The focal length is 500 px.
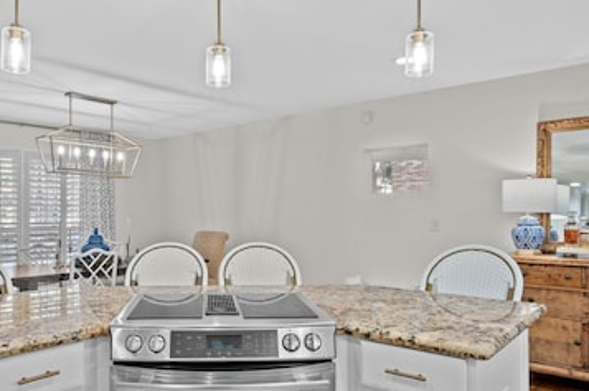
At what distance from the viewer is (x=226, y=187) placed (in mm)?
6675

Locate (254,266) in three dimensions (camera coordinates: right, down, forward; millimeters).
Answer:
(-243, 420, 2905)

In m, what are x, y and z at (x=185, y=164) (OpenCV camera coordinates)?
(-1.62, -0.46, 7.14)

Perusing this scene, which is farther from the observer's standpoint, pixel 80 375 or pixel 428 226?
pixel 428 226

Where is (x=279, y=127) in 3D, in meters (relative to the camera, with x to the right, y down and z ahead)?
(-0.21, -0.83, 6.14)

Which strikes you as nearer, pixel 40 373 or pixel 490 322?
pixel 40 373

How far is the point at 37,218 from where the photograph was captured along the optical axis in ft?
19.4

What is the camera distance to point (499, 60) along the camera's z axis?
4.07 metres

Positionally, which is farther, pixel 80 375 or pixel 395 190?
pixel 395 190

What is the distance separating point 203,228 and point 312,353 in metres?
5.45

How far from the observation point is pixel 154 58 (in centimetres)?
363

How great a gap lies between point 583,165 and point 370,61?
1879mm

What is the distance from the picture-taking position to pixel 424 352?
159cm

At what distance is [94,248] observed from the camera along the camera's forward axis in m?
4.27

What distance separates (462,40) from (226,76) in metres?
2.05

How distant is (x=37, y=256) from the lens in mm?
5881

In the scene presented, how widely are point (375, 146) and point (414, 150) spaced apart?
0.43 m

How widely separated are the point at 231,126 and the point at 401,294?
4.62 m

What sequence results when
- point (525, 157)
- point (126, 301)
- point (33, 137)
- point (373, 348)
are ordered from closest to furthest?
point (373, 348) < point (126, 301) < point (525, 157) < point (33, 137)

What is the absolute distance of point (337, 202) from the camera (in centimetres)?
565

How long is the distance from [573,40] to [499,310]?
2.48 metres

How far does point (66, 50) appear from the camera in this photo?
132 inches

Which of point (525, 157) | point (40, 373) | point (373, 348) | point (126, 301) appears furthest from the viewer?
point (525, 157)
